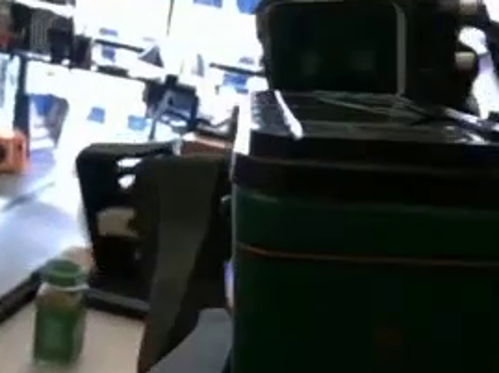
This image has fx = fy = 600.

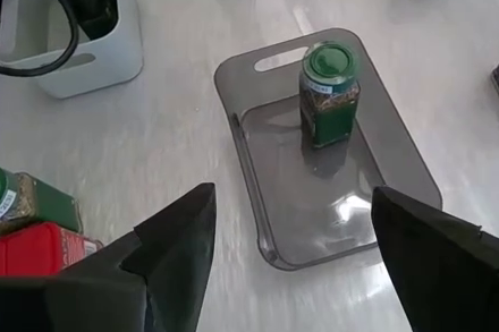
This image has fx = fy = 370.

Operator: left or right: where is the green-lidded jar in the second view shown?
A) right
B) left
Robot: B
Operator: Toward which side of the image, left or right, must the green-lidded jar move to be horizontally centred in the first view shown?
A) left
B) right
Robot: B
